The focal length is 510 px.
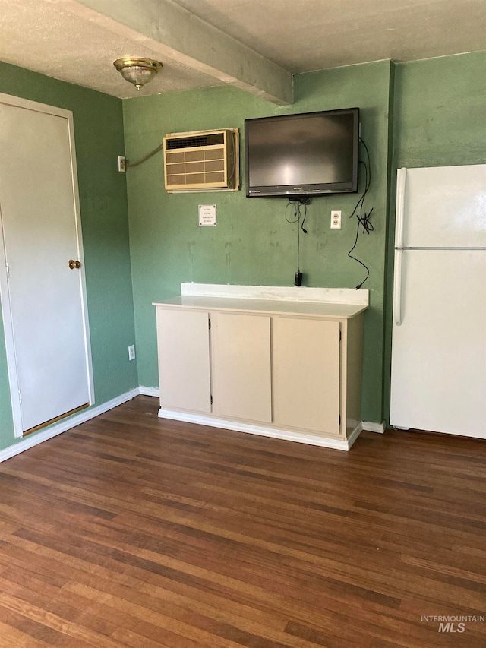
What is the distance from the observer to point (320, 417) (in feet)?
11.1

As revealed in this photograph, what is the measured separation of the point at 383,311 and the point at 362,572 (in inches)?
71.4

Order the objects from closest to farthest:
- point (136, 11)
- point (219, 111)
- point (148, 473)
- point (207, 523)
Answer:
point (136, 11)
point (207, 523)
point (148, 473)
point (219, 111)

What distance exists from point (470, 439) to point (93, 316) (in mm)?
2889

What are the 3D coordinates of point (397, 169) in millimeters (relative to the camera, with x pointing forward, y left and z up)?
(3416, -1028, 1031)

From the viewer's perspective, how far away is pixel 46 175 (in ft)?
11.6

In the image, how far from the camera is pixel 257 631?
6.16ft

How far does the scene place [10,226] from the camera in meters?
3.29

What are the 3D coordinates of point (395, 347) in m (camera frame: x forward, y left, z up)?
(3.51, -1.04, -0.16)

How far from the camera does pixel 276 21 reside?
8.40 ft

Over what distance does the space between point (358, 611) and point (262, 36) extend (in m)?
2.78

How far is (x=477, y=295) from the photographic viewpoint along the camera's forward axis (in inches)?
128

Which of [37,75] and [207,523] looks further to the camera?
[37,75]

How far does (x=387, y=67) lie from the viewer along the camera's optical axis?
3.22m

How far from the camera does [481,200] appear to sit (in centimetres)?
314

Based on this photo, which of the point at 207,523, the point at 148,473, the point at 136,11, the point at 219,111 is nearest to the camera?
the point at 136,11

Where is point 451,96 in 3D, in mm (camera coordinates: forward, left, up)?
(3193, -1297, 1417)

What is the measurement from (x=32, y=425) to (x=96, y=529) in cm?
127

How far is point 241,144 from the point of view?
377 centimetres

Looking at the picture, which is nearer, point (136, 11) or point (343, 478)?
point (136, 11)

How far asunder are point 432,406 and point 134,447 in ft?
6.67

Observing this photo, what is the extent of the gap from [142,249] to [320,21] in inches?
91.5

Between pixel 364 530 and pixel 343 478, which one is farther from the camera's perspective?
pixel 343 478
